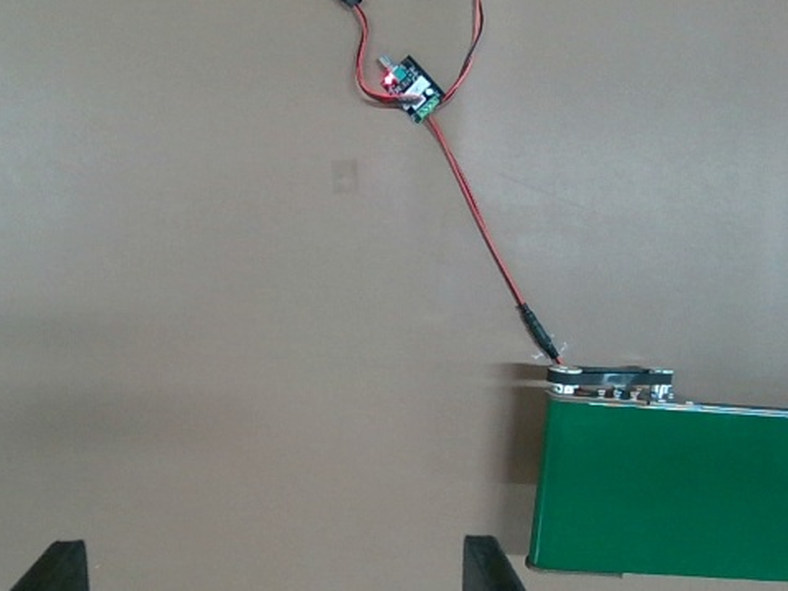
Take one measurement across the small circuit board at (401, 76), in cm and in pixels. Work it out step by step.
Real span: about 6.4 cm
Endpoints: (383, 57), (432, 111)
Apparent span = sqrt((432 - 383)^2 + (111 - 57)^2) = 73 px
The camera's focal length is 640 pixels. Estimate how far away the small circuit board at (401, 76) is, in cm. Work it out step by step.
Depth = focal length * real span / apparent span = 640 * 6.4 / 73 = 56.1 cm
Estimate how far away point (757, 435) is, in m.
0.54
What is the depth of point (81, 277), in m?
0.58
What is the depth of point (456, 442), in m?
0.61
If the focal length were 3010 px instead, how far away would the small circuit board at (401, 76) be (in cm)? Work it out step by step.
Depth = focal length * real span / apparent span = 3010 * 6.4 / 73 = 263.9 cm
